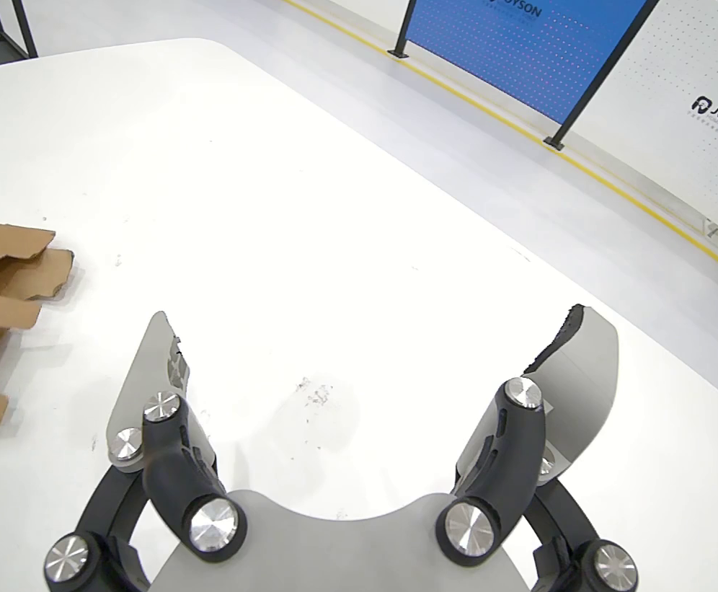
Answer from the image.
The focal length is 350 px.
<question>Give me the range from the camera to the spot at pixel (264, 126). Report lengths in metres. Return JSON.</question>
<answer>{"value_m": 0.442}</answer>
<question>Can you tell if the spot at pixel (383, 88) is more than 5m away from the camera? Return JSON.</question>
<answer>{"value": false}</answer>
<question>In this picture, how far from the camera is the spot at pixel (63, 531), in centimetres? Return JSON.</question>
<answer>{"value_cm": 16.9}</answer>
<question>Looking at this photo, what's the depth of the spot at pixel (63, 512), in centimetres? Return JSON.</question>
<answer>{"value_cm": 17.4}</answer>
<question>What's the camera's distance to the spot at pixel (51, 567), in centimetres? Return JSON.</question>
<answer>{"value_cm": 6.3}</answer>
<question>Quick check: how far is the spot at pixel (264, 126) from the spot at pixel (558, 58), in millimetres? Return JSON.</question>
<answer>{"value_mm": 2677}</answer>
